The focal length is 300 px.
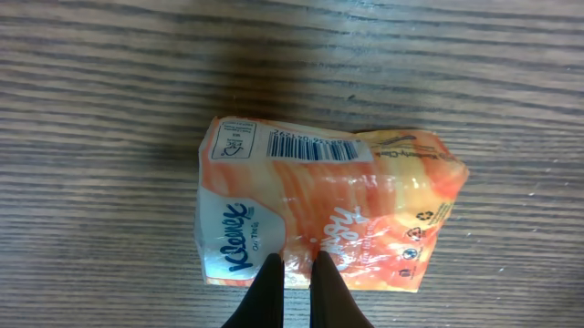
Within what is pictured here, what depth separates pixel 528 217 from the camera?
12.1 centimetres

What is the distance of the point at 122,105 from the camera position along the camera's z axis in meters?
0.101

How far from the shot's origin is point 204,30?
3.70 inches

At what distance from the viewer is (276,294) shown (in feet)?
0.232

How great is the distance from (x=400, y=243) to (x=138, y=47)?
10.3 centimetres

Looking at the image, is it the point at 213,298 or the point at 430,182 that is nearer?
the point at 430,182

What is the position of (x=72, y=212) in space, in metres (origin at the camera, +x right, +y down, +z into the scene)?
(-0.087, 0.019, 0.115)

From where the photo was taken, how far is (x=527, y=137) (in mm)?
109

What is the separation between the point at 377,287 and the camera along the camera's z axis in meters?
0.097

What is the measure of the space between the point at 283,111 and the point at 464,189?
77 mm

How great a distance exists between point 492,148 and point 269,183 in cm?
8.7

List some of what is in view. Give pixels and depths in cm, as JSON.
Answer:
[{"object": "wooden table", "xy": [91, 91], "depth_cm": 10.0}, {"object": "orange Kleenex tissue pack", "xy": [329, 210], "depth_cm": 8.2}]

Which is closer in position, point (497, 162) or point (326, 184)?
point (326, 184)

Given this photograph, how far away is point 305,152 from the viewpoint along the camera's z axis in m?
0.086

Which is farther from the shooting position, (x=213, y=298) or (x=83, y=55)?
(x=213, y=298)

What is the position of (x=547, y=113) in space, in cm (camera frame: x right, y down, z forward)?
(9.2, -1.9, 10.6)

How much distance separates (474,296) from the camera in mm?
135

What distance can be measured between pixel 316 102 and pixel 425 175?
0.142 ft
